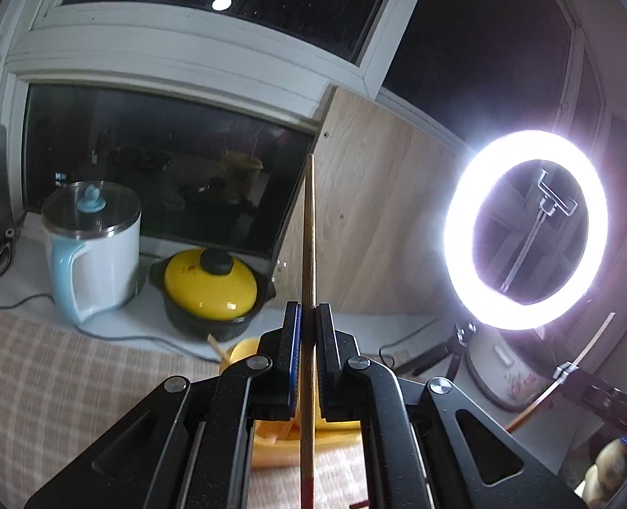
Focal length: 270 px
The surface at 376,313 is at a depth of 61.1 centimetres.
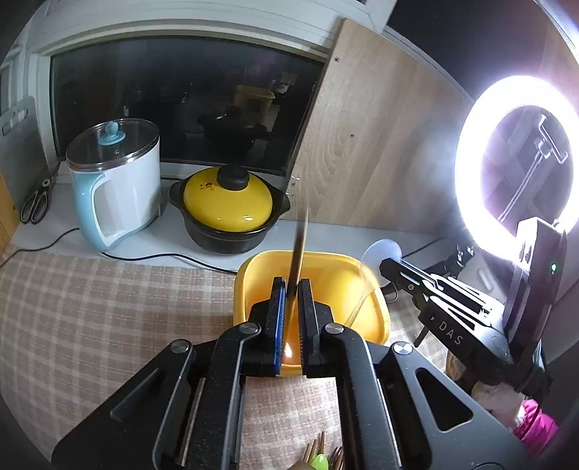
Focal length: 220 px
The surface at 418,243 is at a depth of 57.7 centimetres.
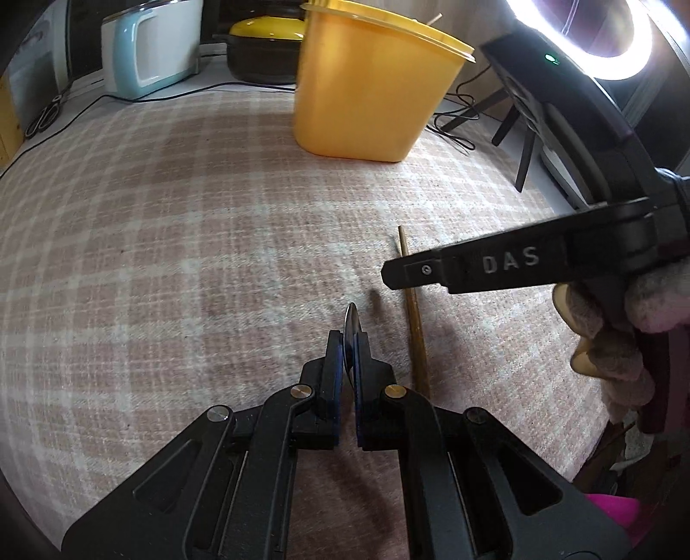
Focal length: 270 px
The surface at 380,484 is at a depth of 10.6 centimetres.
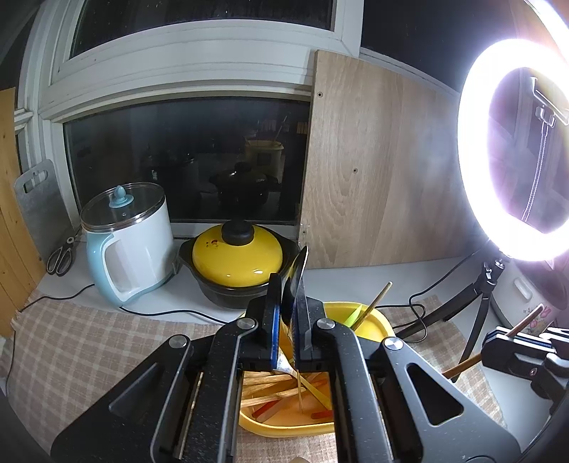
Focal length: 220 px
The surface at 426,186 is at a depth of 39.4 centimetres.
